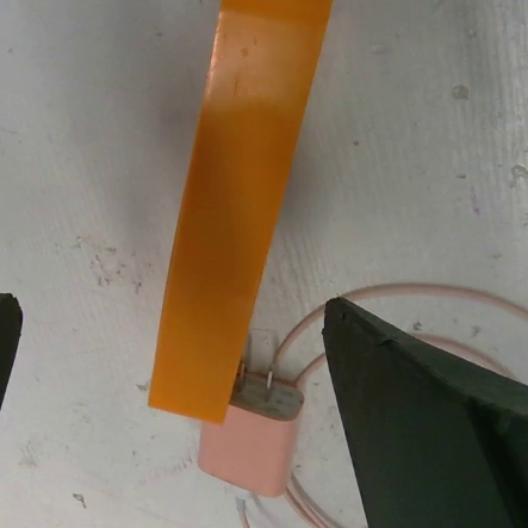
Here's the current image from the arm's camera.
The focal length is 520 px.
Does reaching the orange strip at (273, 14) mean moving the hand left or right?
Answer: right
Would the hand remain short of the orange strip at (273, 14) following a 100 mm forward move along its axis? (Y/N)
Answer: N.
